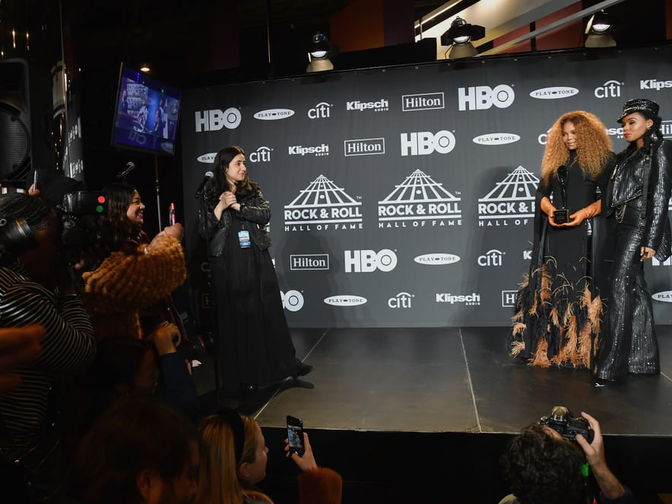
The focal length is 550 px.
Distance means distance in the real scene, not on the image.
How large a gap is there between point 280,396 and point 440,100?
338 centimetres

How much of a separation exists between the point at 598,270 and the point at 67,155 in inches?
157

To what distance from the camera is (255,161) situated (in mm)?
5824

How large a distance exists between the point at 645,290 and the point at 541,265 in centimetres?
67

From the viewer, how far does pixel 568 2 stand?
14.6ft

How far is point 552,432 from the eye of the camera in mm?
1658

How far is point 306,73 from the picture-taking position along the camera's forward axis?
559 cm

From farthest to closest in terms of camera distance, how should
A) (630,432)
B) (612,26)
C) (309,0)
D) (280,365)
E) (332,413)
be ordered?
1. (309,0)
2. (612,26)
3. (280,365)
4. (332,413)
5. (630,432)

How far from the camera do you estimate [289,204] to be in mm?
5751

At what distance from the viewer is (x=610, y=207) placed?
3749 millimetres

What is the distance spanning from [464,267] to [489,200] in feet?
2.29

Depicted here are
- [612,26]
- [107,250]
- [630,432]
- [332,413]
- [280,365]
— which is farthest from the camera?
[612,26]

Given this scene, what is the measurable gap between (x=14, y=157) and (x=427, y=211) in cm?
372

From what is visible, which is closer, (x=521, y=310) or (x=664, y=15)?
(x=521, y=310)

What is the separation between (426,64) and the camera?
5438 millimetres

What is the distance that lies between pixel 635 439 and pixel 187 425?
237cm

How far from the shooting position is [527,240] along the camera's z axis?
529 cm

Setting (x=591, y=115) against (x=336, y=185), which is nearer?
(x=591, y=115)

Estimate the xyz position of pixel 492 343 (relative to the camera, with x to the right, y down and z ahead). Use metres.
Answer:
(1.32, 0.78, 4.68)

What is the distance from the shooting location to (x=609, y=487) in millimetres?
1823

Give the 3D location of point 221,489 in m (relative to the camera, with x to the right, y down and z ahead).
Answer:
(-0.29, 0.61, 1.39)

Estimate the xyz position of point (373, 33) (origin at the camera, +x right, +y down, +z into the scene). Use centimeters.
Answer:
(43, -251, 633)

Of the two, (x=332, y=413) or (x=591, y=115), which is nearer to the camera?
(x=332, y=413)
